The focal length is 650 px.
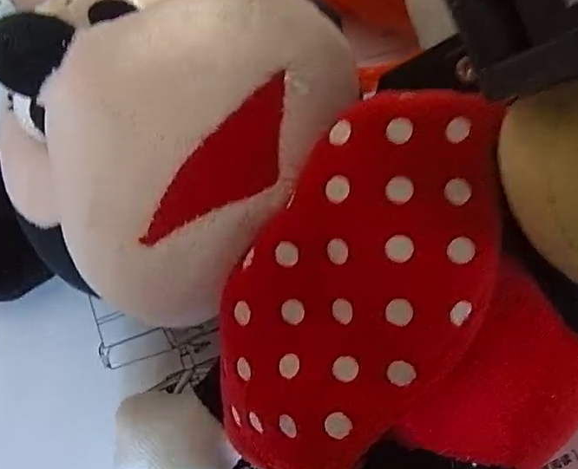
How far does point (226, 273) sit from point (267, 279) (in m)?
0.01

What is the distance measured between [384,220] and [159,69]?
4.9cm

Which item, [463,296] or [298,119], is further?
[298,119]

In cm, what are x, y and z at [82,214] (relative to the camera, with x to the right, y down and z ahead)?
(-4.0, -0.5, 12.2)

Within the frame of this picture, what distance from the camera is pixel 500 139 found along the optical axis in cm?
9.3

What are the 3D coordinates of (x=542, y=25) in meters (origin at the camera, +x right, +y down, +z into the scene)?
(0.029, -0.026, 0.070)

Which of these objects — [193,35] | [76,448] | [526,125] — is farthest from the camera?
[76,448]

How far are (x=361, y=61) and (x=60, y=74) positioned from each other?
5.70 inches

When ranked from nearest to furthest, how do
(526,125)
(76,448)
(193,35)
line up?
(526,125)
(193,35)
(76,448)

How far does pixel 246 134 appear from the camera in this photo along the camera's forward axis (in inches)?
4.51

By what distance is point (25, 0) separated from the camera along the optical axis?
284mm

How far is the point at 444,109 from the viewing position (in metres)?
0.10

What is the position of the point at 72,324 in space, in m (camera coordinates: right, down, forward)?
(-0.067, 0.026, 0.191)

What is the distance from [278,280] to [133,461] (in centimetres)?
6.0

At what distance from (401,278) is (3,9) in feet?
0.75

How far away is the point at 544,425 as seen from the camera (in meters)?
0.10

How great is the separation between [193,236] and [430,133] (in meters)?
0.05

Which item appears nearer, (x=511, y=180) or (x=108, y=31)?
(x=511, y=180)

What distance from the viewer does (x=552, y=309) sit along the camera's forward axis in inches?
3.61

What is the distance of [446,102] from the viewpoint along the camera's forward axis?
0.10 m

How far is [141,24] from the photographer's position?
0.12 metres

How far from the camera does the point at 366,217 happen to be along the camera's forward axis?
101 mm
